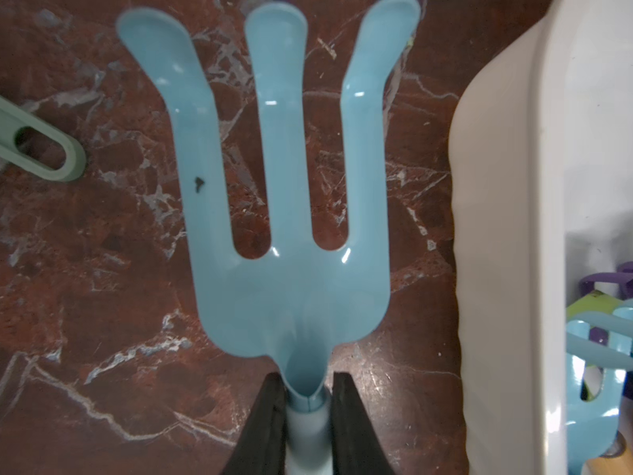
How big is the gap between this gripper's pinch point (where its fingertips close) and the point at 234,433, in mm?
85

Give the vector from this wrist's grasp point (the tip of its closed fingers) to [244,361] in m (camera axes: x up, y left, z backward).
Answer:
(-0.013, 0.037, -0.048)

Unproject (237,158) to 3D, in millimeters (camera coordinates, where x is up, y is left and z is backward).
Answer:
(37, 40, -132)

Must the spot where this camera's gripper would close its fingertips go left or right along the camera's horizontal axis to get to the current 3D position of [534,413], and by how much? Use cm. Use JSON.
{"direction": "right", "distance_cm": 7.2}

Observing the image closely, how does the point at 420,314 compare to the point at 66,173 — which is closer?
the point at 66,173

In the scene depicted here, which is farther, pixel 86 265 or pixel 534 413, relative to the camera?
pixel 86 265

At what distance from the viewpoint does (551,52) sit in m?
0.073

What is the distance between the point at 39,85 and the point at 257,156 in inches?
3.98

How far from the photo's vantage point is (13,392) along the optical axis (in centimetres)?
12.8

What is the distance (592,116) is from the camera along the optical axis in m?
0.154

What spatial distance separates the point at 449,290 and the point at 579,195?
3.62 inches

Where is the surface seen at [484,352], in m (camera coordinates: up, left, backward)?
(-0.048, -0.075, -0.122)

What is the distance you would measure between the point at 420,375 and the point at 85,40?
23.6 cm

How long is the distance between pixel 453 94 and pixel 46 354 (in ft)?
0.801

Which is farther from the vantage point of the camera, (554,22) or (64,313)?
(64,313)

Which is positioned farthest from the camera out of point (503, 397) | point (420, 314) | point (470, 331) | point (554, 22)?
point (420, 314)

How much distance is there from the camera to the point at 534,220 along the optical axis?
0.259 ft

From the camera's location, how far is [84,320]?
0.426ft

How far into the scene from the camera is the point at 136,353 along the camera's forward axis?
0.135 metres

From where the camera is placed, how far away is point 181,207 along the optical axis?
0.431ft

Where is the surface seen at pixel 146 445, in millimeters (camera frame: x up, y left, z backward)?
(-104, 92, -141)

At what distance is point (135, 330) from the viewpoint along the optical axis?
0.439ft

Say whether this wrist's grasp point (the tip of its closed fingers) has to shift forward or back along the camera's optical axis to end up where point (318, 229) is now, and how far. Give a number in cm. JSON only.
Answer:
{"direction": "forward", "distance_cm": 4.6}

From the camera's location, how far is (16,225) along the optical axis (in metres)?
0.121

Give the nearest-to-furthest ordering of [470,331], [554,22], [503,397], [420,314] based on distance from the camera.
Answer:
[554,22], [503,397], [470,331], [420,314]

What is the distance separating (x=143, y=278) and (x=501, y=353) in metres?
0.163

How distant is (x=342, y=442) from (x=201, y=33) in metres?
0.162
